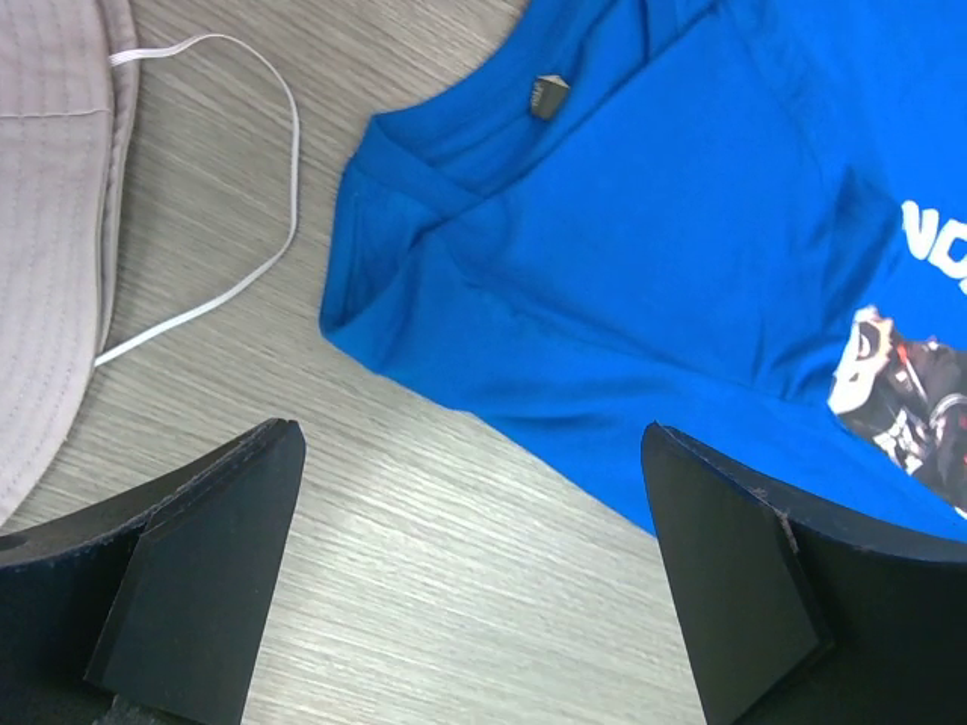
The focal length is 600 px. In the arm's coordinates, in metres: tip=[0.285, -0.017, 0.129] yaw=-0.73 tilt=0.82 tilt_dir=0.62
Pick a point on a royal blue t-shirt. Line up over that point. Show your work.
Royal blue t-shirt: pixel (713, 252)
Spot straight below the gripper: (416, 388)
Error right in the image ≈ 0.141 m
Error up in the image ≈ 0.061 m
Image right, in the arm's axes = (cos(yaw), sin(yaw)) = (cos(-0.73), sin(-0.73)) = (0.745, -0.667)
Image up, in the arm's axes = (-sin(yaw), cos(yaw)) = (0.667, 0.745)
Move = error right * image right + error up * image up = 0.141 * (0.745, -0.667) + 0.061 * (0.667, 0.745) = (0.146, -0.049) m
Target = tip + move = (0.285, -0.017) + (0.146, -0.049) = (0.431, -0.066) m
Distance to move = sqrt(0.146^2 + (-0.049)^2) = 0.154 m
Already lined up (within 0.02 m)? 0.154 >= 0.02, so no
